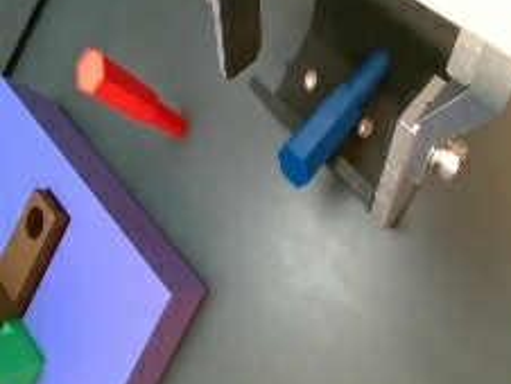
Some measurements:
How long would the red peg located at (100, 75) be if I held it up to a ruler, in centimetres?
Somewhere around 9.8 centimetres.

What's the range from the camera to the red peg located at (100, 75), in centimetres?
The red peg located at (100, 75) sits about 21.7 centimetres away.

